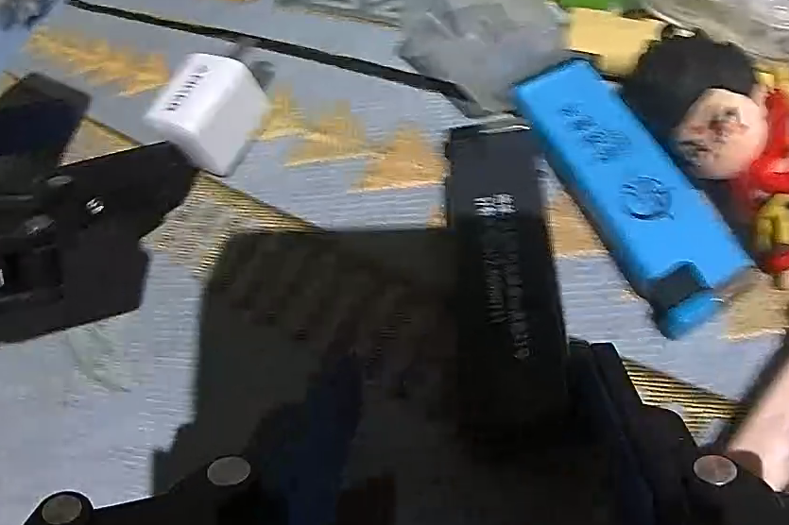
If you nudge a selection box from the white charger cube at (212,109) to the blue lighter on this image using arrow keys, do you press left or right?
right
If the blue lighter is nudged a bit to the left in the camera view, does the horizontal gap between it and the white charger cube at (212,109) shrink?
yes
